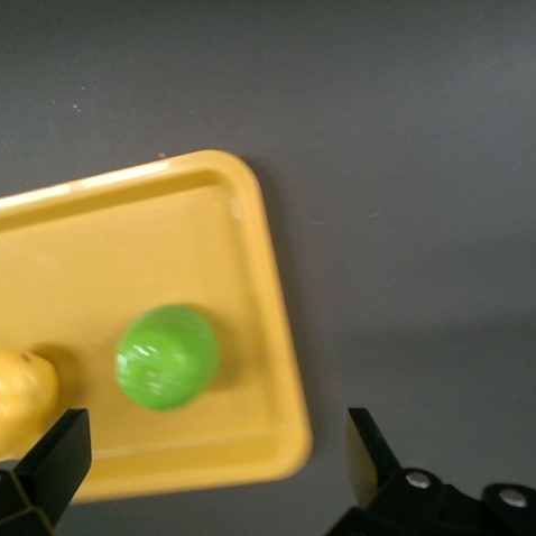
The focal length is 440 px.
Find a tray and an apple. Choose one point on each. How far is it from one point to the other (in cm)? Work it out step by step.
Tray: pixel (246, 224), depth ≈ 31.4 cm
Apple: pixel (167, 357), depth ≈ 28.1 cm
Difference across the image ≈ 10.3 cm
Depth difference = 31.4 - 28.1 = 3.3 cm
Distance = sqrt(difference across the image^2 + depth difference^2) = sqrt(10.3^2 + 3.3^2) = 10.8 cm
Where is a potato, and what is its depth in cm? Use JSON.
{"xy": [8, 399], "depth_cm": 31.8}
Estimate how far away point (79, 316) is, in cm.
36.2
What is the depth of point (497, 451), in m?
0.350
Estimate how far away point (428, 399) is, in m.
0.348
